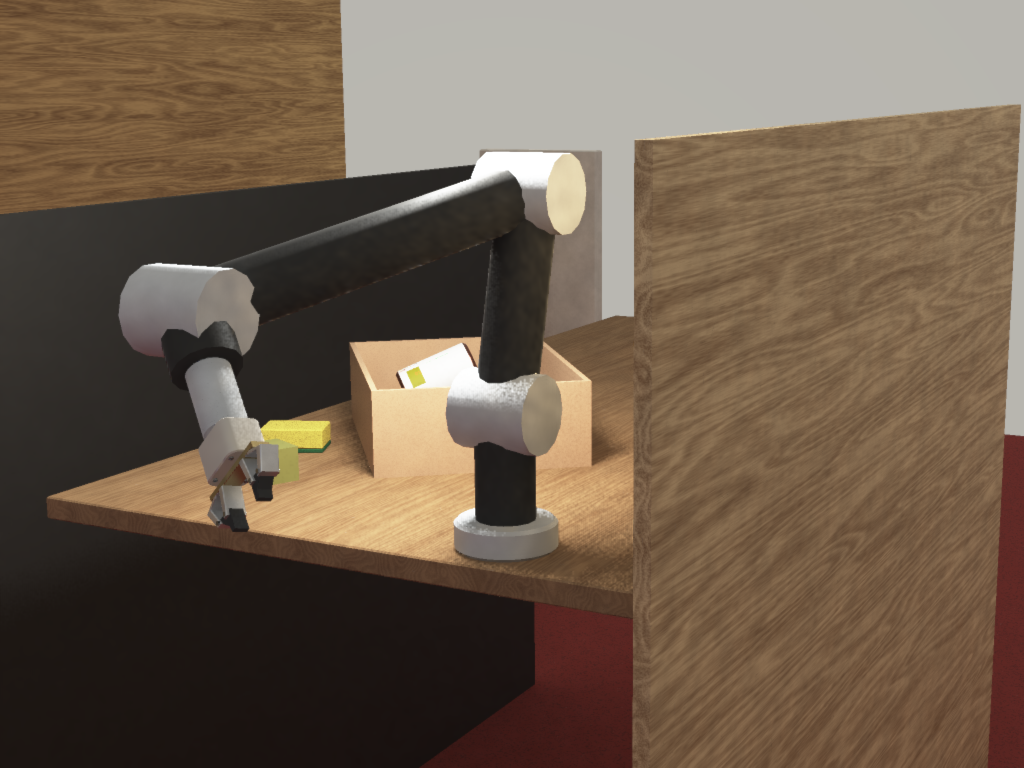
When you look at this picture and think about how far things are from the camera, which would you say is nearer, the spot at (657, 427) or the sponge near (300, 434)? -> the spot at (657, 427)
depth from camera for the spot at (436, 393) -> 2.06 m
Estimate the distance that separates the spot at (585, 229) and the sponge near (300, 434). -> 2.17 m
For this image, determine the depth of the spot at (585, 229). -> 4.26 m
